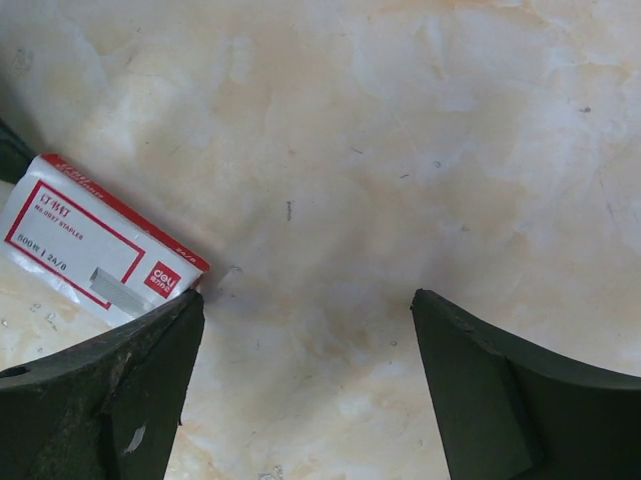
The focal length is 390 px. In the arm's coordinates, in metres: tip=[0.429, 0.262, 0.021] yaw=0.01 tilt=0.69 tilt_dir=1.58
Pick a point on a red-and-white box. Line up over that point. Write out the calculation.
Red-and-white box: at (67, 230)
Spot straight below the gripper: (310, 294)
Gap right in the image ~ -0.086 m
Gap up in the image ~ 0.025 m
Image right, in the arm's axes = (cos(yaw), sin(yaw)) = (cos(0.01), sin(0.01)) = (1.000, 0.010)
Image up, in the arm's axes = (-sin(yaw), cos(yaw)) = (-0.010, 1.000)
Move = gap right * image right + gap up * image up = -0.086 * (1.000, 0.010) + 0.025 * (-0.010, 1.000) = (-0.086, 0.024) m
Goal = tip + move = (0.429, 0.262) + (-0.086, 0.024) = (0.343, 0.286) m
Length of the move = sqrt((-0.086)**2 + 0.024**2) = 0.089 m
Lined up already (within 0.02 m)? 0.089 >= 0.02, so no
